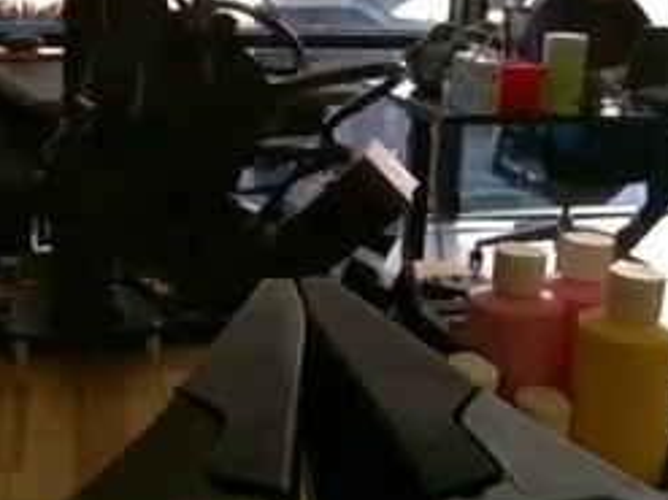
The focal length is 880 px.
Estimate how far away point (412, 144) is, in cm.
266.4
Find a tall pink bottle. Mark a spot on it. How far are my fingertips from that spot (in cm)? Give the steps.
Where the fingertips would meet: at (312, 307), depth: about 10.9 cm
Tall pink bottle: at (520, 336), depth: about 45.2 cm
Forward = object depth - fingertip depth = 45.2 - 10.9 = 34.3 cm
Right of the fingertips: about 14.1 cm
Down from the fingertips: about 7.4 cm
Straight-line distance = sqrt(forward^2 + right^2 + down^2) = sqrt(34.3^2 + 14.1^2 + 7.4^2) = 37.8 cm
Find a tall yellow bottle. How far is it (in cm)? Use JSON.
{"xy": [628, 350], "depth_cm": 42.1}
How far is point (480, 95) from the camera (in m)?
2.377
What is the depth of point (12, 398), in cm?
63.6
